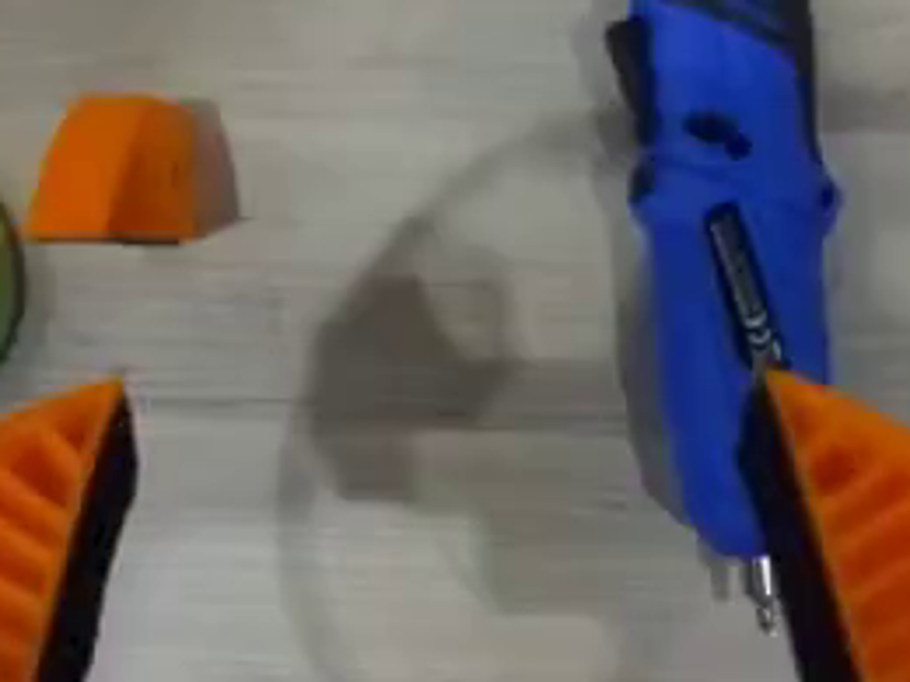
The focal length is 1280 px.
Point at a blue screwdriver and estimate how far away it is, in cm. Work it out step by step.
Pixel: (733, 194)
Endpoints: (641, 228), (839, 199)
Span in the image = √((839 − 641)² + (228 − 199)²) = 200 px
Physical span ≈ 5.4 cm
Depth = focal length × physical span / span in the image = 1280 × 5.4 / 200 = 34.6 cm
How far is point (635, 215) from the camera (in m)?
0.348
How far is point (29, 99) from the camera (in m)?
0.386
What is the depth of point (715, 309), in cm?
33.7
